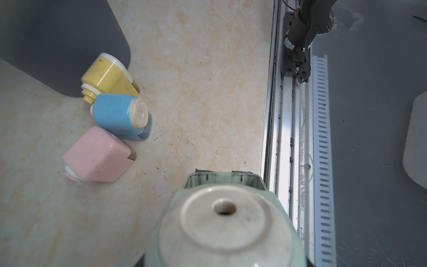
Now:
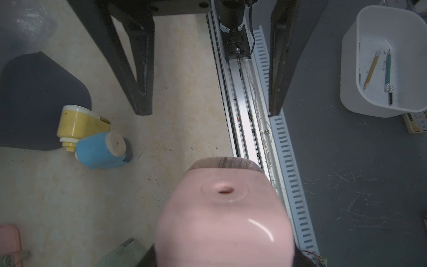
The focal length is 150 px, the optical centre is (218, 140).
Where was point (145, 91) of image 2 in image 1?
moved
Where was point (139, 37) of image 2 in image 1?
moved
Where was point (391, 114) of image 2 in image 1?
out of view
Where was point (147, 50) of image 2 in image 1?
moved
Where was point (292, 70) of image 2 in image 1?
moved
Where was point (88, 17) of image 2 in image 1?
moved
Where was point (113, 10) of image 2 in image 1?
moved
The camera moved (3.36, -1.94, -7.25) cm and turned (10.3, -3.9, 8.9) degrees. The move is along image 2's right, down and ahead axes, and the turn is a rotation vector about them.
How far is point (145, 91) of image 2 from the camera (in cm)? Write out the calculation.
In image 1: it moved, so can't triangulate
Depth by eye ≈ 9.7 cm
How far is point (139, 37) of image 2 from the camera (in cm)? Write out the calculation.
In image 1: it moved, so can't triangulate
Depth by eye ≈ 8.7 cm
